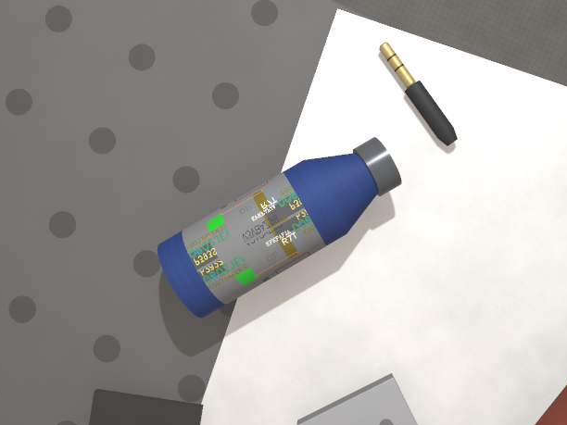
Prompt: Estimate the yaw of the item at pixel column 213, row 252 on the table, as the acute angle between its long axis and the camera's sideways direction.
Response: 30 degrees

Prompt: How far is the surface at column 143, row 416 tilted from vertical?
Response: 90 degrees

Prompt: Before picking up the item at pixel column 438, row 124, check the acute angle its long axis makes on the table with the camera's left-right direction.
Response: 55 degrees

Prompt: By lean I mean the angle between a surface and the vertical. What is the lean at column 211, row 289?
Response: 58 degrees

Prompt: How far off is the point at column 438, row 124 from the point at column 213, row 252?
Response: 15 centimetres

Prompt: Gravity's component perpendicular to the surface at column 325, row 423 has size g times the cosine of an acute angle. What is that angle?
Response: 0 degrees

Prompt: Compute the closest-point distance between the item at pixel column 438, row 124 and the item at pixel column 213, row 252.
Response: 4 centimetres

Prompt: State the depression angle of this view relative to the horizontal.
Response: 86 degrees

